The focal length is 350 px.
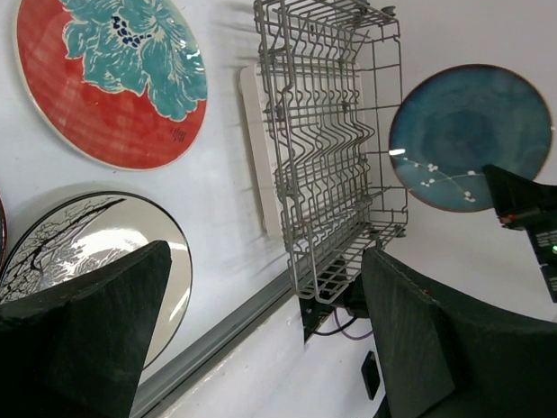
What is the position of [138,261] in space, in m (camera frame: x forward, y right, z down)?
(0.117, -0.047, 0.018)

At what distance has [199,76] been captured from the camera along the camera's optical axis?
46.0 cm

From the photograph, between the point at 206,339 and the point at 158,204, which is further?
the point at 206,339

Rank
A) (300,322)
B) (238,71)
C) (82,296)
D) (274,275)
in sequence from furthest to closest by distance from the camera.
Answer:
(300,322)
(274,275)
(238,71)
(82,296)

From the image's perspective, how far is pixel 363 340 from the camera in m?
1.006

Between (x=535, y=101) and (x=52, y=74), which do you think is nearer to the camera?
(x=52, y=74)

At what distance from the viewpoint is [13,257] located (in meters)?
0.306

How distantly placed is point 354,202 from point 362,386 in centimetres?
57.4

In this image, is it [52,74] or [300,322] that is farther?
[300,322]

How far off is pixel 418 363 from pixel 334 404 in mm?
910

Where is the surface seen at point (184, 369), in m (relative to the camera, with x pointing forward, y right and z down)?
(0.491, -0.132, 0.225)

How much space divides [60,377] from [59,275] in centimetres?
32.1

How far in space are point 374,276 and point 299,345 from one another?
64.9cm

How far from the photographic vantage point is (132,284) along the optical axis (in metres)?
0.113

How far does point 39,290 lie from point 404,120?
20.72 inches

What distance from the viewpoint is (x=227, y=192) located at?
54.4cm

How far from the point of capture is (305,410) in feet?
2.498

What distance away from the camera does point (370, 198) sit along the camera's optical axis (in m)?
0.842

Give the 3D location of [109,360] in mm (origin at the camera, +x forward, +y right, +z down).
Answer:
(98, -47, 42)

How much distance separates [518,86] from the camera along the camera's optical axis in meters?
0.470

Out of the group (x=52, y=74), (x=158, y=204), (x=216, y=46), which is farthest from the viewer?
(x=216, y=46)

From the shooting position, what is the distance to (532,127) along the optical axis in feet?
1.558

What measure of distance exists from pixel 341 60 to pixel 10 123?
587 millimetres
